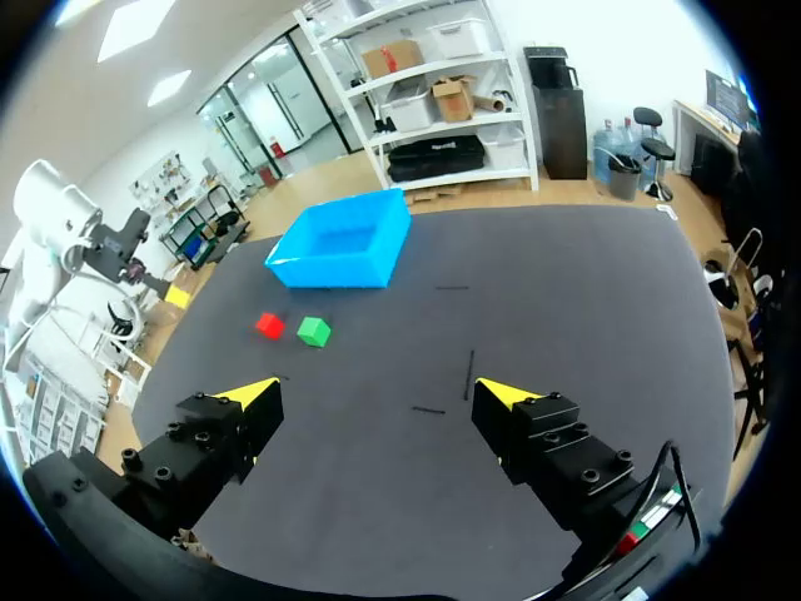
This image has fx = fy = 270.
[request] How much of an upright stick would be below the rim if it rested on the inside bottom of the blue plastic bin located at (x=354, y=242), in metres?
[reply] 0.07m
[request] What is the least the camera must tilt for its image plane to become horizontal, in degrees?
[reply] 43 degrees
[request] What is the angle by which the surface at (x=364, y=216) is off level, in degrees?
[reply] 85 degrees
